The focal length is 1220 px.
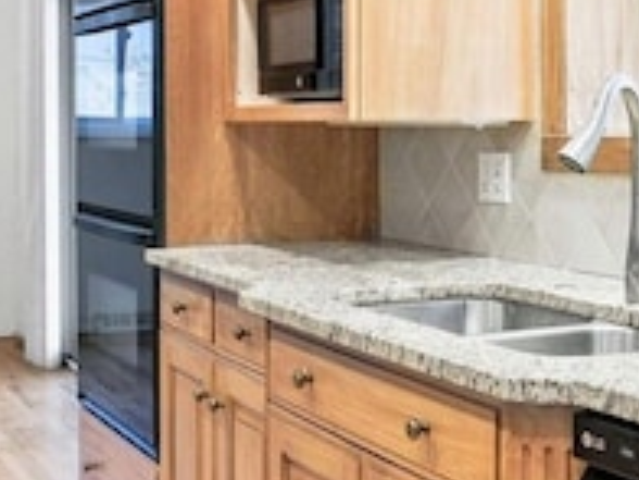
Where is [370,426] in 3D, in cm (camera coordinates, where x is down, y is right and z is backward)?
(30, 8, -206)

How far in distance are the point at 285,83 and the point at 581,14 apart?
2.33 feet

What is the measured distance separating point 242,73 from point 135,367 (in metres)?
0.83

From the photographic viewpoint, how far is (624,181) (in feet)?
8.21

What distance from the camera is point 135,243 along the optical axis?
321cm

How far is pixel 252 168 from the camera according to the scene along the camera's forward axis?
10.4 feet

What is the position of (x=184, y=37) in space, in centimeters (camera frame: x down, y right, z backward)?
(-51, -34, -305)

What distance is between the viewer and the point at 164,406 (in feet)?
10.0

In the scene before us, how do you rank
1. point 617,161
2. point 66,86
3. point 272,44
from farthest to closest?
1. point 66,86
2. point 272,44
3. point 617,161

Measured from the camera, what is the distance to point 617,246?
2.51 metres

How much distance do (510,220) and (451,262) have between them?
0.56 ft

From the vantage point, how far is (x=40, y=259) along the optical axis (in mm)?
6282

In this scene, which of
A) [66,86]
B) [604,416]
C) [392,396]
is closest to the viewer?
[604,416]

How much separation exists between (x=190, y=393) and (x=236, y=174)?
0.59 m

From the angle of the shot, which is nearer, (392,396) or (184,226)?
(392,396)

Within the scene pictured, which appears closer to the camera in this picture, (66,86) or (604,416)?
(604,416)

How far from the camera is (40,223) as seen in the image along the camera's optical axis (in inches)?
247

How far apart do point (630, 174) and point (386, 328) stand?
0.66 m

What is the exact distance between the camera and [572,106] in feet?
8.81

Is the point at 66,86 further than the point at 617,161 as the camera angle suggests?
Yes

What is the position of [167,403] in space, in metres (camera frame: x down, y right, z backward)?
(0.39, -0.37, -3.03)

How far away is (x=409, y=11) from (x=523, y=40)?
30 centimetres

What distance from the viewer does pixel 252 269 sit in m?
2.71
